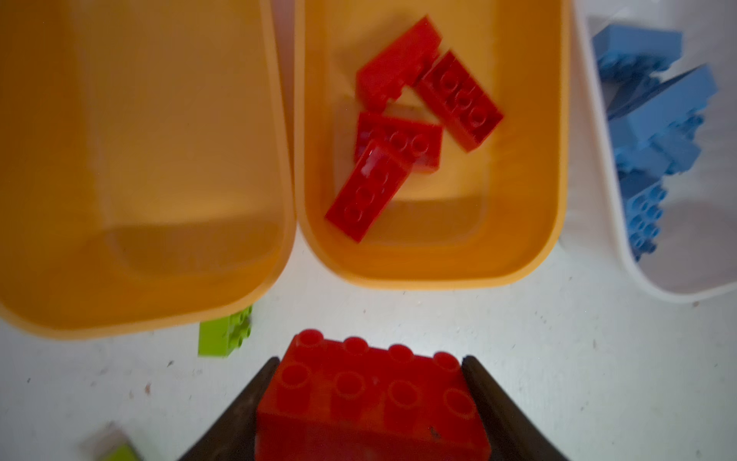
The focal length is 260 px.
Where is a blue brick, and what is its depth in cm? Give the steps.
Position in the image: (633, 127)
Endpoints: (652, 90), (669, 125)
Span in the image = sqrt((669 - 652)^2 + (125 - 90)^2) = 39 px
Physical span: about 2.4 cm
Depth = focal length * physical span / span in the image = 260 * 2.4 / 39 = 16.0 cm
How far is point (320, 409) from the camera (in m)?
0.067
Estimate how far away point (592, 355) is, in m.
0.235
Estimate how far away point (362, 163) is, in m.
0.168
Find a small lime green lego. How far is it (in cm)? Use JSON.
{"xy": [223, 333], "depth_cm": 17.4}
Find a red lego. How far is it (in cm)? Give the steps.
Position in the image: (451, 93)
Endpoints: (431, 69), (487, 137)
Span in the image = sqrt((487 - 431)^2 + (137 - 69)^2) = 88 px
Physical span: about 6.3 cm
Depth = focal length * physical span / span in the image = 260 * 6.3 / 88 = 18.6 cm
